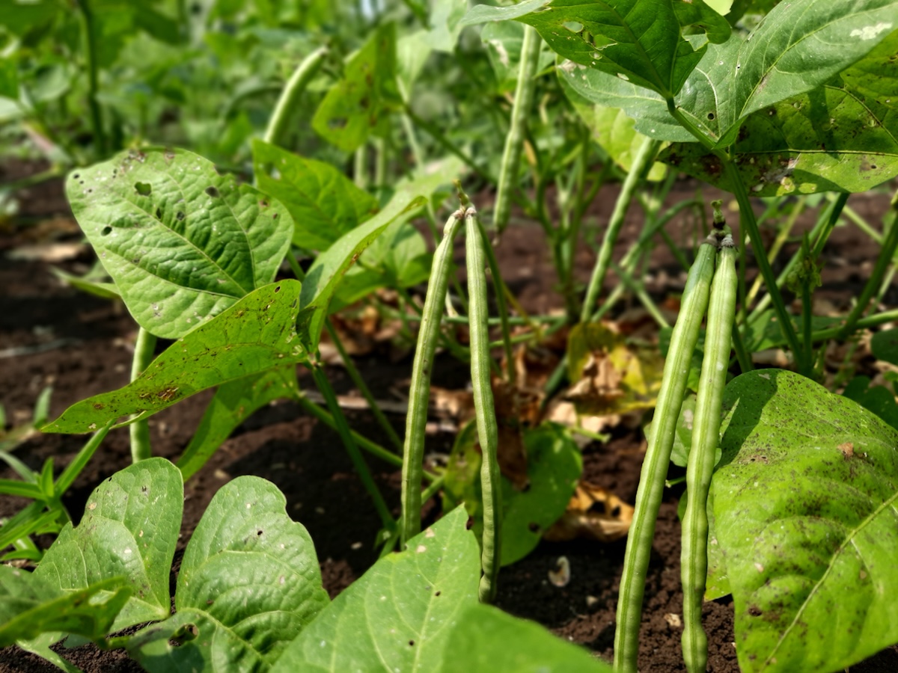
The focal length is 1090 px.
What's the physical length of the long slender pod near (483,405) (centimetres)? 15.0 cm
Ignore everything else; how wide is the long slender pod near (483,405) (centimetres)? 0.7 cm
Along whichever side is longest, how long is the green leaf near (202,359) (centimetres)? 10.8 cm
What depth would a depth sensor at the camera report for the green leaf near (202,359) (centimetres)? 41.4 cm
